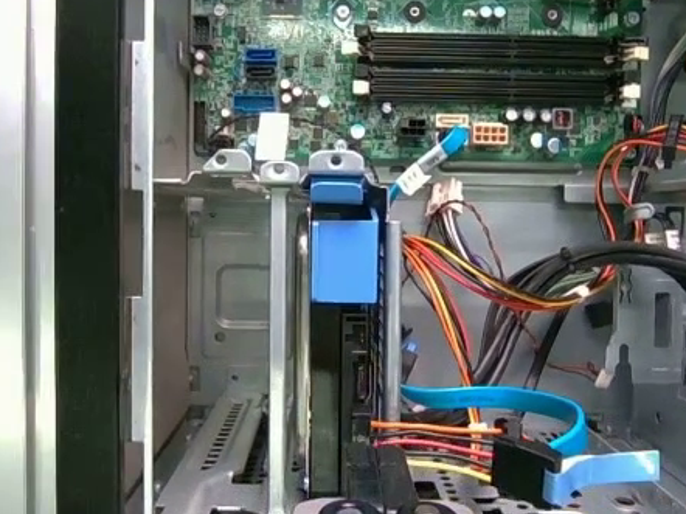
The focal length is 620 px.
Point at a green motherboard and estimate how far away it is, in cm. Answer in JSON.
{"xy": [311, 22], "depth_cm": 33.3}
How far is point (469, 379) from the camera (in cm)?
28.1
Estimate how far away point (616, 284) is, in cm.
29.5
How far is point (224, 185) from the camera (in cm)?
23.7
